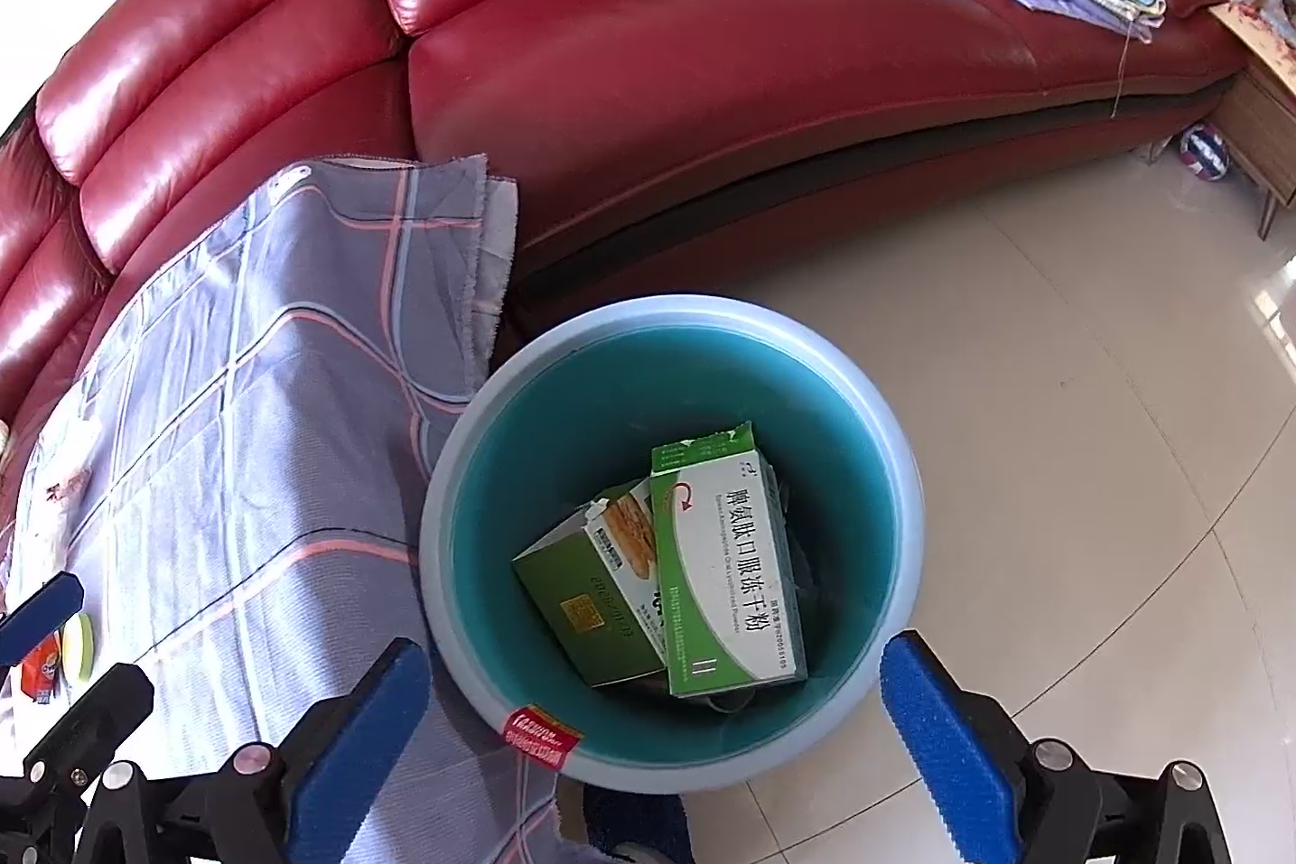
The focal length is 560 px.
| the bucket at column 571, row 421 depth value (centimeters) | 33.0 |
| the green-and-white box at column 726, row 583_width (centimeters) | 7.7 |
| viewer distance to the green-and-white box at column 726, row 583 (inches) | 12.3 |
